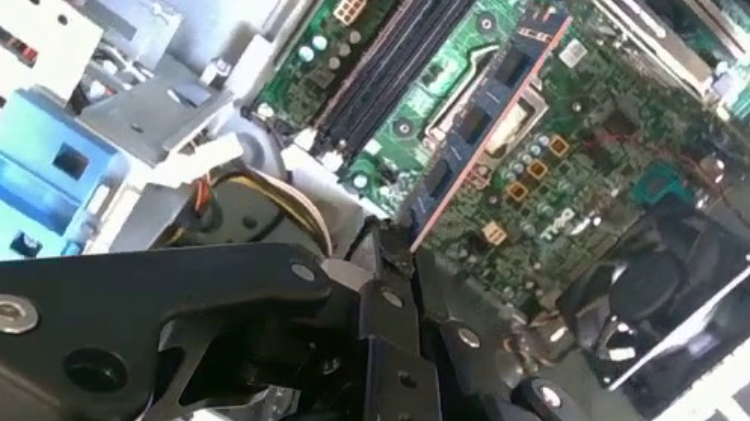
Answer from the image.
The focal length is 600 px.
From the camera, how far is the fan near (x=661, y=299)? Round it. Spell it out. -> Twenty-nine centimetres.
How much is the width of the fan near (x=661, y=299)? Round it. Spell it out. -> Nine centimetres.
